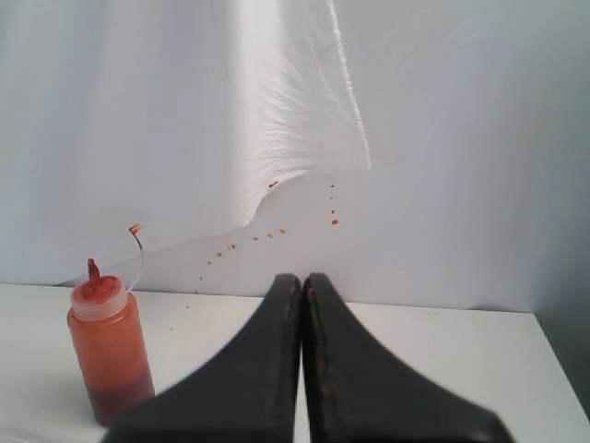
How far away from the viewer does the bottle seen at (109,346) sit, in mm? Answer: 481
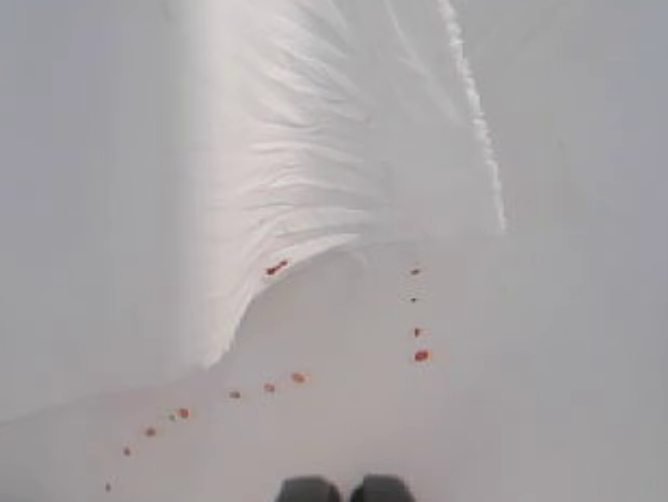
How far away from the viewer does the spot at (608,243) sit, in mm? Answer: 613
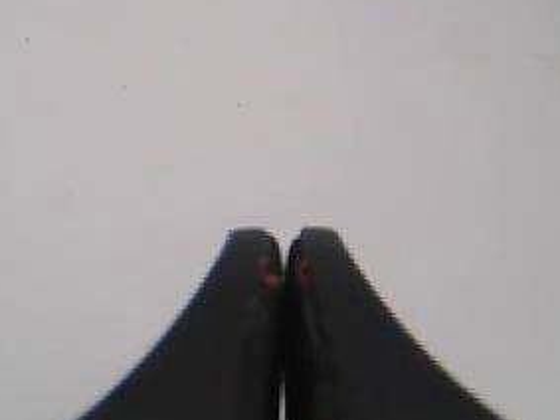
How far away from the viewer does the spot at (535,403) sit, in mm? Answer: 341
